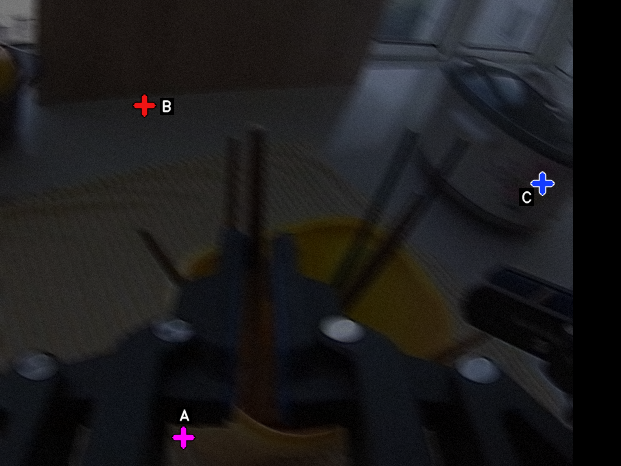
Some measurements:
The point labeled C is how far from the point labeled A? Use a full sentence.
The segment joining the point labeled A and the point labeled C has a length of 0.481 m.

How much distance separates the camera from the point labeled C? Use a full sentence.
Seen from the camera, the point labeled C lies at a depth of 0.487 m.

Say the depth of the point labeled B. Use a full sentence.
The point labeled B sits 0.527 m from the camera.

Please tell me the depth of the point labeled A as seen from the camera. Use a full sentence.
The range from the camera to the point labeled A is 0.282 m.

